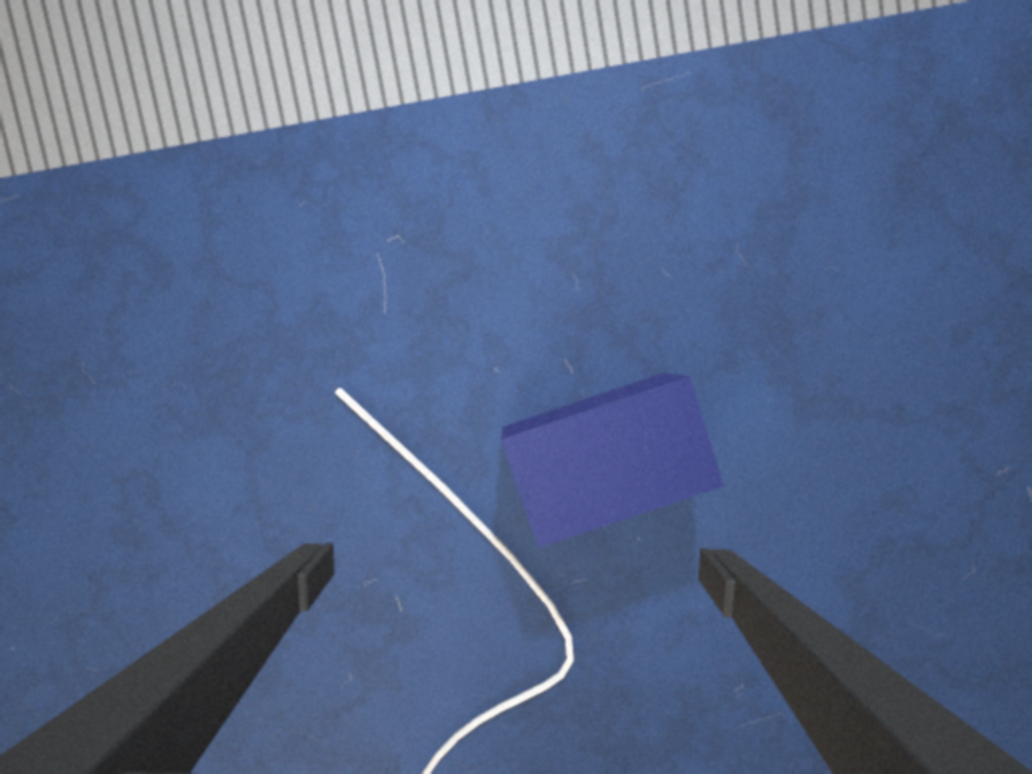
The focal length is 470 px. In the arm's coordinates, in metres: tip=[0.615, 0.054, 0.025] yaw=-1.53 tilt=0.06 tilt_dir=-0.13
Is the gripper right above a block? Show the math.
Block: pixel (611, 457)
Spot straight below the gripper: (514, 464)
Offset right in the picture ≈ 0.043 m
Offset up in the picture ≈ 0.012 m
Picture right, in the arm's axes = (cos(yaw), sin(yaw)) = (cos(-1.53), sin(-1.53)) = (0.041, -0.999)
Picture up, in the arm's axes = (-sin(yaw), cos(yaw)) = (0.999, 0.041)
Move = offset right × picture right + offset up × picture up = 0.043 × (0.041, -0.999) + 0.012 × (0.999, 0.041) = (0.014, -0.042) m
Target = tip + move = (0.615, 0.054) + (0.014, -0.042) = (0.629, 0.012) m
Length of the move = √(0.014² + (-0.042)²) = 0.044 m
Lined up (within 0.02 m)? 0.044 ≥ 0.02, so no
